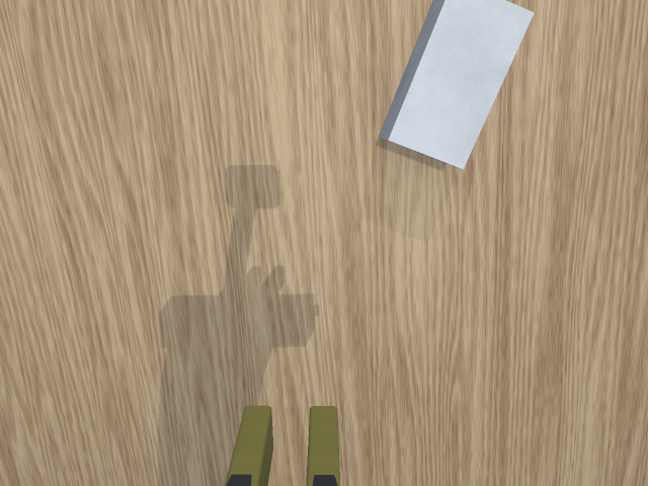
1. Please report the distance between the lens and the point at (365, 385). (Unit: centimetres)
45.7
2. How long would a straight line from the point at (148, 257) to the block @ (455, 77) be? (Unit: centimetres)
28.8
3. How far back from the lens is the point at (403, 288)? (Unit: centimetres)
43.2
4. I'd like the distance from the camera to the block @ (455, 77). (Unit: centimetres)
34.1
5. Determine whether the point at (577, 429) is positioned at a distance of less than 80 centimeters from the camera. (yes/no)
Yes
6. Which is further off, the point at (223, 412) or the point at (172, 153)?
point at (223, 412)
